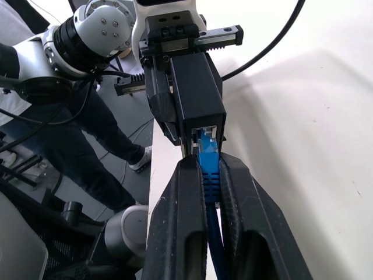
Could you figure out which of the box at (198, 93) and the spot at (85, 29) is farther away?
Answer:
the spot at (85, 29)
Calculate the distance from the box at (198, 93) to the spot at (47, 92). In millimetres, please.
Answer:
approx. 231 mm
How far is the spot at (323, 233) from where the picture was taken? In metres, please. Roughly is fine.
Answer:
approx. 0.17 m
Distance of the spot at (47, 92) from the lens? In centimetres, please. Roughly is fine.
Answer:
approx. 27 cm
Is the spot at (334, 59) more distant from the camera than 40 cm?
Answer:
no
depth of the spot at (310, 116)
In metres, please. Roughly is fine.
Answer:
approx. 0.23 m
